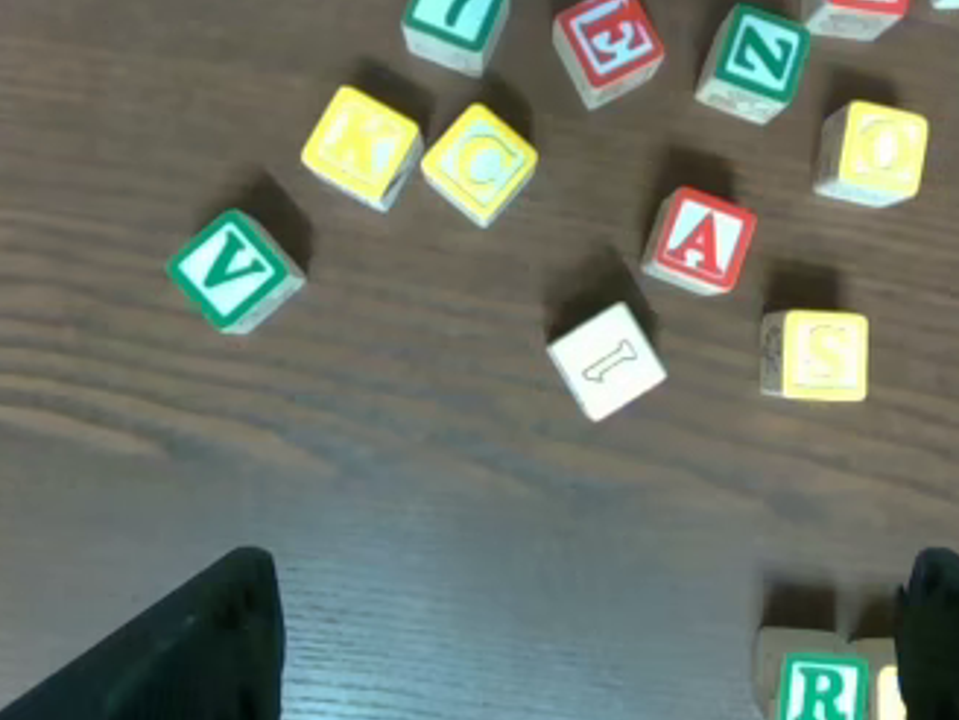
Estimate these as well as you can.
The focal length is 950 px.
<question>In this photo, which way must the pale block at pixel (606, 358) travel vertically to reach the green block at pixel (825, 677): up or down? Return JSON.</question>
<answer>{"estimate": "down"}</answer>
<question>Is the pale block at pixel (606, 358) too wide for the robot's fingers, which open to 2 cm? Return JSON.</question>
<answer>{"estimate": true}</answer>
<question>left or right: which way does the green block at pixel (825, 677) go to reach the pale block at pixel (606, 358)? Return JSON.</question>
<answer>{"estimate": "left"}</answer>
